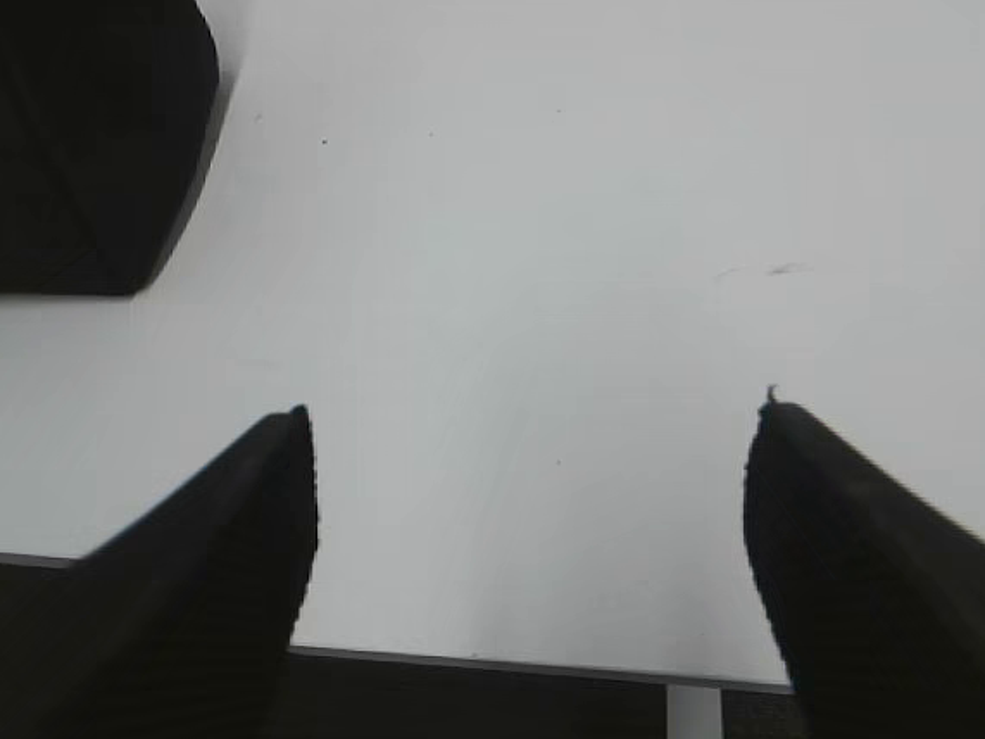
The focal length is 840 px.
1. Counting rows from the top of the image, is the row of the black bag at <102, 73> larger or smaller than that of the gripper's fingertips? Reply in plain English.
The row number is smaller for the black bag at <102, 73>.
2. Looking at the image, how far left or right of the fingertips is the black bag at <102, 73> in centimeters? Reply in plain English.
Lining my fingers up with the black bag at <102, 73> takes a sideways move of 16.4 cm left.
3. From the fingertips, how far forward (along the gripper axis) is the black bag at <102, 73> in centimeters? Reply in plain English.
The axial distance from the jaws to the black bag at <102, 73> is 24.7 cm.
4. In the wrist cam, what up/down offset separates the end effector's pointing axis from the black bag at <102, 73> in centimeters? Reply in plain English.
To bring the jaws onto the black bag at <102, 73> vertically in the wrist view, the gripper should travel 1.6 cm up.
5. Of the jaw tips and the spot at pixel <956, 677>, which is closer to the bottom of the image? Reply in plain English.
The spot at pixel <956, 677> is nearer the bottom of the image than the jaw tips.
